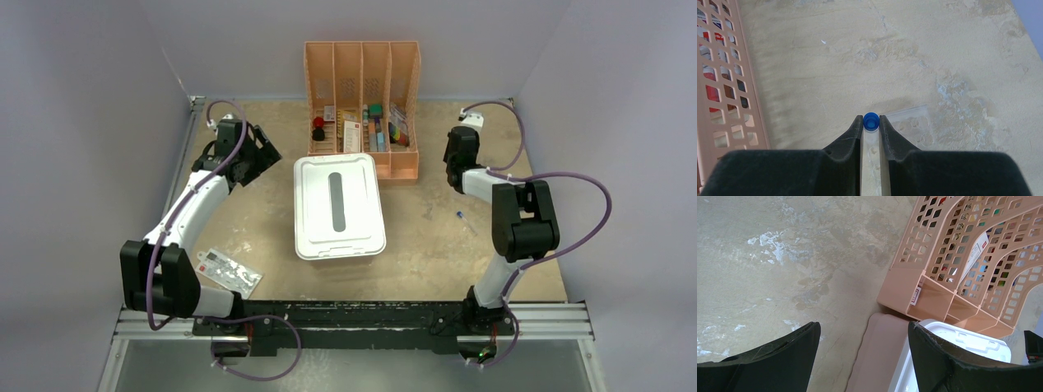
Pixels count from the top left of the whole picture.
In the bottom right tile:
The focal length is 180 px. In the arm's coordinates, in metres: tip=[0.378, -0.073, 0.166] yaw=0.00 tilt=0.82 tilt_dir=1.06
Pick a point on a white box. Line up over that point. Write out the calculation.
White box: at (969, 339)
Where the gripper would land: (823, 299)
Offset right in the image ≈ 0.148 m
Offset up in the image ≈ -0.040 m
Image right, in the arm's axes = (cos(yaw), sin(yaw)) = (cos(0.00), sin(0.00)) = (1.000, 0.000)
Image up, in the arm's axes = (-sin(yaw), cos(yaw)) = (0.000, 1.000)
Move = offset right · image right + offset up · image up = 0.148 · (1.000, 0.000) + (-0.040) · (0.000, 1.000) = (0.148, -0.040) m
Goal = tip + move = (0.378, -0.073) + (0.148, -0.040) = (0.526, -0.113) m
Distance to move = √(0.148² + (-0.040)²) = 0.153 m
Lined up before moving (within 0.02 m)? 0.153 ≥ 0.02, so no
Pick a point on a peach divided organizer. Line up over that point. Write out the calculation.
Peach divided organizer: at (958, 257)
Where the gripper would land: (823, 299)
Offset right in the image ≈ 0.228 m
Offset up in the image ≈ 0.071 m
Image right, in the arm's axes = (cos(yaw), sin(yaw)) = (cos(0.00), sin(0.00)) = (1.000, 0.000)
Image up, in the arm's axes = (-sin(yaw), cos(yaw)) = (0.000, 1.000)
Move = offset right · image right + offset up · image up = 0.228 · (1.000, 0.000) + 0.071 · (0.000, 1.000) = (0.228, 0.071) m
Goal = tip + move = (0.378, -0.073) + (0.228, 0.071) = (0.606, -0.002) m
Distance to move = √(0.228² + 0.071²) = 0.239 m
Lined up before moving (within 0.02 m)? 0.239 ≥ 0.02, so no
